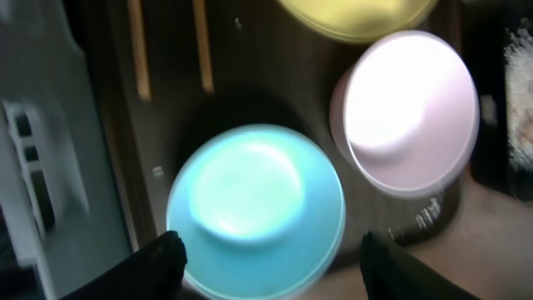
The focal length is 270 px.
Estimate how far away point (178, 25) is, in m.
0.195
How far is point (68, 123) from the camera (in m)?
0.141
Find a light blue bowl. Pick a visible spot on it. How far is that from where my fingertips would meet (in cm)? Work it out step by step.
Where the fingertips would meet: at (265, 246), depth ≈ 9.5 cm
Light blue bowl: at (256, 207), depth ≈ 22.1 cm
Forward = object depth - fingertip depth = 22.1 - 9.5 = 12.6 cm
Right of the fingertips ≈ -0.9 cm
Down from the fingertips ≈ 1.3 cm
Distance = √(forward² + right² + down²) = √(12.6² + (-0.9)² + 1.3²) = 12.7 cm
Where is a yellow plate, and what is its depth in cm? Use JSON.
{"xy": [352, 21], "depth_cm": 22.6}
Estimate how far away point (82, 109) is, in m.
0.159
